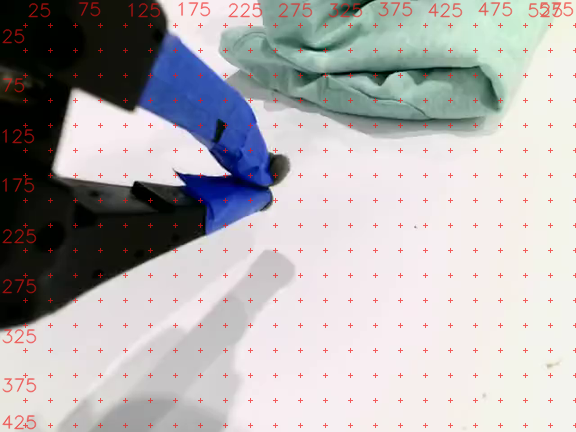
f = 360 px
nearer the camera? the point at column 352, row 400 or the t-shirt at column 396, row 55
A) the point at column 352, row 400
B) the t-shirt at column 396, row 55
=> A)
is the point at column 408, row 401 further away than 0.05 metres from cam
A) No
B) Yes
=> B)
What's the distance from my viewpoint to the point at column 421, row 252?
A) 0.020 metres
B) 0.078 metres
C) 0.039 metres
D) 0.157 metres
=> B)
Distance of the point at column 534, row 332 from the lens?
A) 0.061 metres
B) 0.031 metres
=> A)
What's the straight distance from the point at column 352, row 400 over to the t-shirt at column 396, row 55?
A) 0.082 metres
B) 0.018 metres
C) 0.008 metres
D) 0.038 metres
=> A)
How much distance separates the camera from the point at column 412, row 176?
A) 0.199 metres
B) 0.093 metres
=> B)
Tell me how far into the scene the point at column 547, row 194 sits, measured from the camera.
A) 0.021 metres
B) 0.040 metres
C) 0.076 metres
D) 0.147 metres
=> C)
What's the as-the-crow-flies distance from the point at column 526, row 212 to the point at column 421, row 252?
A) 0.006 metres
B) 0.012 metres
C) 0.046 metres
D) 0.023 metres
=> D)
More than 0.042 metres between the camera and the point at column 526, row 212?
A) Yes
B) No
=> A)
